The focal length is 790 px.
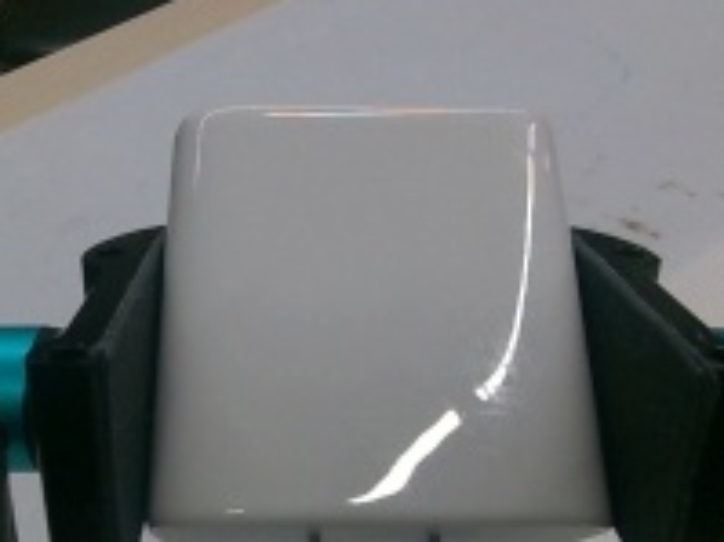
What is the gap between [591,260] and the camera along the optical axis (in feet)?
0.309

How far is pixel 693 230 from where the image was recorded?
1.070ft

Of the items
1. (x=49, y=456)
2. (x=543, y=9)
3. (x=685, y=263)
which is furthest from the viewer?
(x=543, y=9)

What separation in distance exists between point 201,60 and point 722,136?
0.265 meters

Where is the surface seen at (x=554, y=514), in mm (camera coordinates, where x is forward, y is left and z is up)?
(84, -20, -25)

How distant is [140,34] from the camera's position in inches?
19.09

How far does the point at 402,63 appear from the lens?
426 mm

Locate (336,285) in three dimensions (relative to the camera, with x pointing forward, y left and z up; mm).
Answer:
(91, 3, -2)

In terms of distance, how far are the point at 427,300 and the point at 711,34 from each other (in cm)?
41.4

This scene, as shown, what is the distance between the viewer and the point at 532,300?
9.2 centimetres

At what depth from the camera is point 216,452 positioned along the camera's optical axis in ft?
0.276

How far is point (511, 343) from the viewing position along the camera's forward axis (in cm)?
9.0

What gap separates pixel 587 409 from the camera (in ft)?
0.291

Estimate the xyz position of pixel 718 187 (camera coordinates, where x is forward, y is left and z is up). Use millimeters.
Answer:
(346, -149, 35)

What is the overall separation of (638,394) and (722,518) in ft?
0.044

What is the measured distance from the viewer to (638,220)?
0.331 metres

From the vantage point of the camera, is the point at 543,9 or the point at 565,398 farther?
the point at 543,9

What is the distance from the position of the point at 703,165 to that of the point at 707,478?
1.030ft

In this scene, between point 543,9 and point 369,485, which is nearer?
point 369,485

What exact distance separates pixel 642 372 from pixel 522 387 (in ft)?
0.042

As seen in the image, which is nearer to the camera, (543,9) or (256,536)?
(256,536)

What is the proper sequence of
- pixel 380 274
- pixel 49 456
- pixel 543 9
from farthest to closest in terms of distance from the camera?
pixel 543 9 > pixel 380 274 > pixel 49 456

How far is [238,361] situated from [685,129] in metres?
0.340
